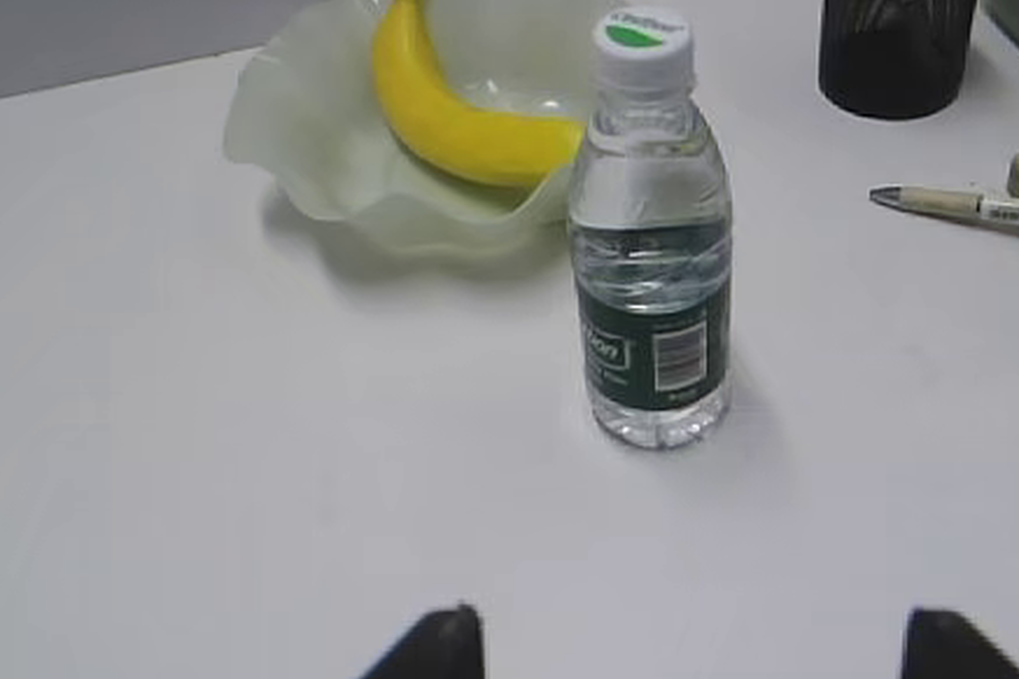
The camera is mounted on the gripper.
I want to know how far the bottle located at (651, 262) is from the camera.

Seen from the camera, the bottle located at (651, 262) lies at a depth of 384 millimeters.

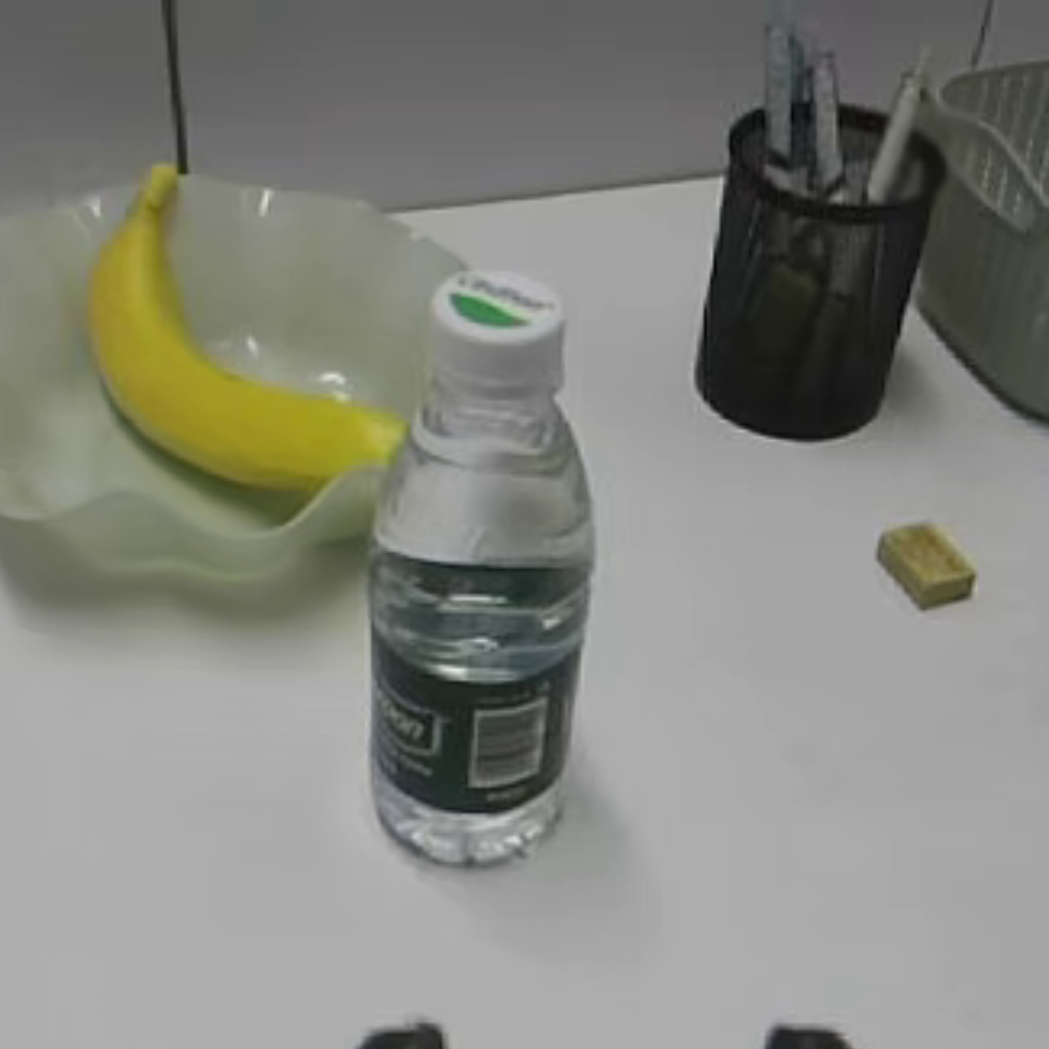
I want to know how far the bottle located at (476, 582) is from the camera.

Seen from the camera, the bottle located at (476, 582) lies at a depth of 390 millimeters.

